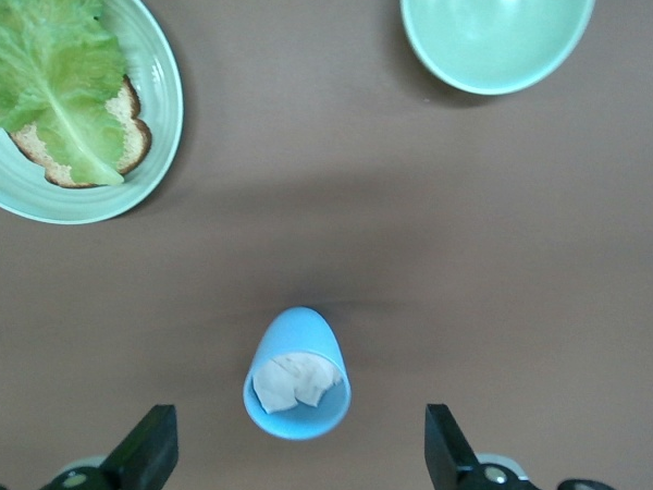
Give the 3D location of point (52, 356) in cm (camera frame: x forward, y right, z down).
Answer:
(40.3, -26.4, 10.8)

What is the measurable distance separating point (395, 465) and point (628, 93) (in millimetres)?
427

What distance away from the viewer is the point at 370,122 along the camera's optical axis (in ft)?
1.178

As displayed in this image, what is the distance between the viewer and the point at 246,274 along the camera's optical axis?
0.390 meters

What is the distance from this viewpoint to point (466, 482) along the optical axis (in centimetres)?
10.0

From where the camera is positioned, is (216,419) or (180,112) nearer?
(180,112)

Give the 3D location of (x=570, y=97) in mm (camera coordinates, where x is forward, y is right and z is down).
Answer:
(361, 210, -127)

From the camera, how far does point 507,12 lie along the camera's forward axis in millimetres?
326

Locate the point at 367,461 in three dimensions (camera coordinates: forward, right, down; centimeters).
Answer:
(45.3, 4.5, 23.6)

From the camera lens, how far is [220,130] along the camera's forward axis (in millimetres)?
356

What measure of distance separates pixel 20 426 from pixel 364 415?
350mm

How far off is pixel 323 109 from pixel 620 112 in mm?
260

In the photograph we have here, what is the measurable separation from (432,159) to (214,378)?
0.295 metres

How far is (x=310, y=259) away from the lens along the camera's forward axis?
389mm

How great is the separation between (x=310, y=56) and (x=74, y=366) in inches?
14.29

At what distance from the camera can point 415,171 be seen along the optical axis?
37.2 centimetres

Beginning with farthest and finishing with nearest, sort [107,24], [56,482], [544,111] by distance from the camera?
[544,111] → [107,24] → [56,482]

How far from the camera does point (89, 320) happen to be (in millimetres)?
395

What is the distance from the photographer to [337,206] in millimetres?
377

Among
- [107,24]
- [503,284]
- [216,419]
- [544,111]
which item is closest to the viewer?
[107,24]

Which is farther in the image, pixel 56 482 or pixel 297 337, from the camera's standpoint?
pixel 297 337

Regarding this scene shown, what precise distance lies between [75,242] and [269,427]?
0.774 ft
